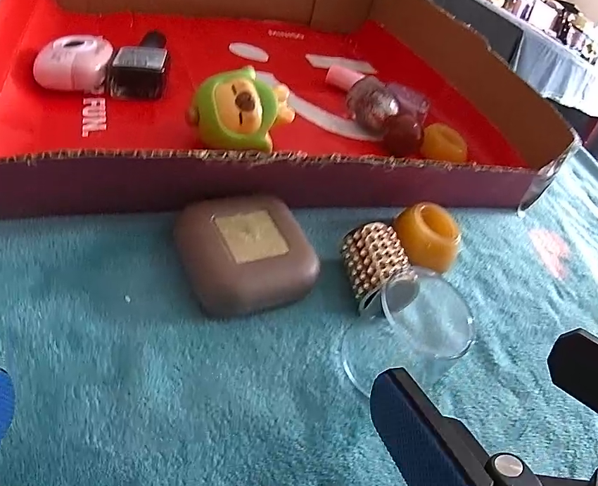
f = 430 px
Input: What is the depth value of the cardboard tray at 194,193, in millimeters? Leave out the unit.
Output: 168
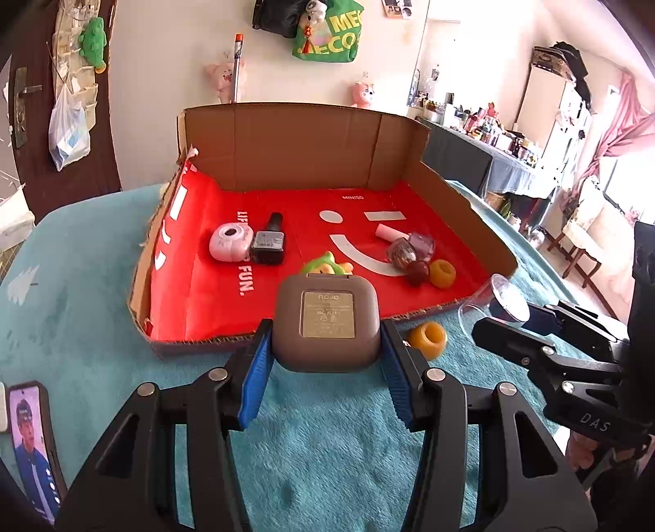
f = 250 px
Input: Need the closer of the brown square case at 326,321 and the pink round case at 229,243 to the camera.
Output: brown square case
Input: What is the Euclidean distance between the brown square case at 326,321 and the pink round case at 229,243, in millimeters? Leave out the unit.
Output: 170
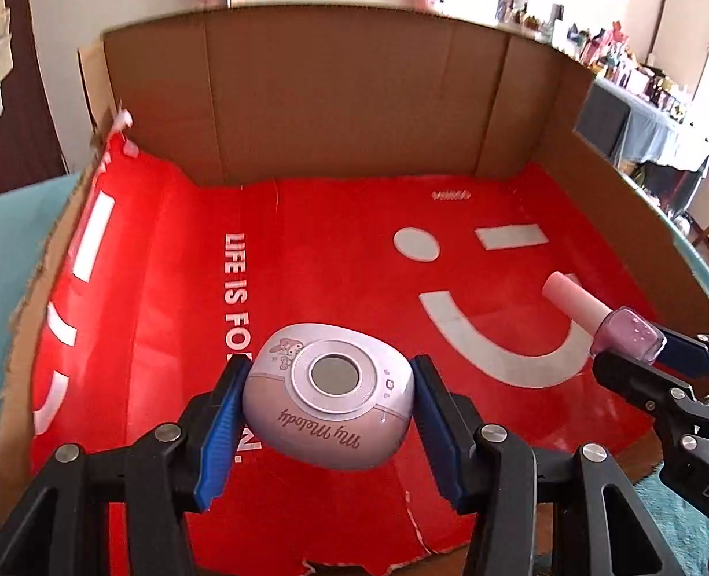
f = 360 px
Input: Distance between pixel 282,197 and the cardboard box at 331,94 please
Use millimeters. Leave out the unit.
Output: 83
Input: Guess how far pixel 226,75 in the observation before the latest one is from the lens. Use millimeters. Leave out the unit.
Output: 879
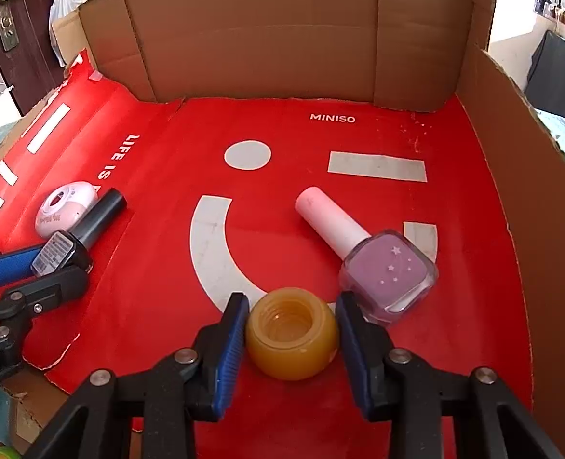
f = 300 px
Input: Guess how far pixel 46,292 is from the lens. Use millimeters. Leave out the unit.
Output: 112
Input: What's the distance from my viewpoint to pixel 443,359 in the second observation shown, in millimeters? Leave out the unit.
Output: 207
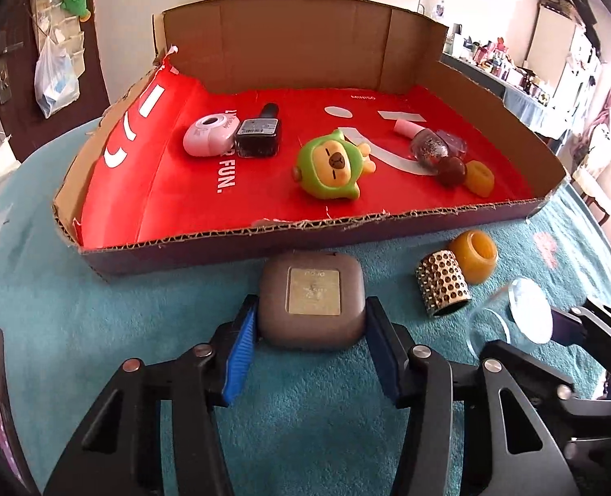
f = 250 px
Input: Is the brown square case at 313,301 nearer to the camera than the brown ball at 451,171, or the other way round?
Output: brown square case
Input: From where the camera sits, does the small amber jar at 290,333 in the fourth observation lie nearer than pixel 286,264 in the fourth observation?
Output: Yep.
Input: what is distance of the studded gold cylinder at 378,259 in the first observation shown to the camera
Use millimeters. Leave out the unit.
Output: 171
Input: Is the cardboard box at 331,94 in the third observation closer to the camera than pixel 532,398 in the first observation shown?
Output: Nope.
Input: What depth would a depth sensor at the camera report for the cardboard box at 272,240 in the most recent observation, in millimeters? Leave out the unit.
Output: 109
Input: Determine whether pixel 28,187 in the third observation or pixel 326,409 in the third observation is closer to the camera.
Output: pixel 326,409 in the third observation
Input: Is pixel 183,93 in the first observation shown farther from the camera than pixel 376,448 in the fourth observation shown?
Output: Yep.
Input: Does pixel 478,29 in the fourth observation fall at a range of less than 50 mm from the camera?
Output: Nope.
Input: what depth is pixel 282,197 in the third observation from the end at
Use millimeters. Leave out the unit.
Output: 250
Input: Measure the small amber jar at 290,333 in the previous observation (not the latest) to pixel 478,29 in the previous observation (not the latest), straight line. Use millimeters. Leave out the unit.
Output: 220
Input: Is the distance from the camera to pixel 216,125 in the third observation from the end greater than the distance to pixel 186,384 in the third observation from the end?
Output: Yep.
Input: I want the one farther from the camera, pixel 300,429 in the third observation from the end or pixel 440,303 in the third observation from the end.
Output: pixel 440,303 in the third observation from the end
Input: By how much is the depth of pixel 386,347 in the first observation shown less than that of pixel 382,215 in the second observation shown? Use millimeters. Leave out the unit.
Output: 207
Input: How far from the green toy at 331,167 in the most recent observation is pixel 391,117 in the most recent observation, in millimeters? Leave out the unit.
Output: 187
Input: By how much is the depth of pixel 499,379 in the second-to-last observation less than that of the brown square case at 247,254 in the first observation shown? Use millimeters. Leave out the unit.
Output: 95
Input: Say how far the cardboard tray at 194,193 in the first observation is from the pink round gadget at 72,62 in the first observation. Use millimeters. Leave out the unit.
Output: 120
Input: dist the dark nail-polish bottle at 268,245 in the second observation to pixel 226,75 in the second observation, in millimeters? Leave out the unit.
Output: 1132
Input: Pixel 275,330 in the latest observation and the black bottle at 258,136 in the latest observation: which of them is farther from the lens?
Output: black bottle at 258,136 in the latest observation
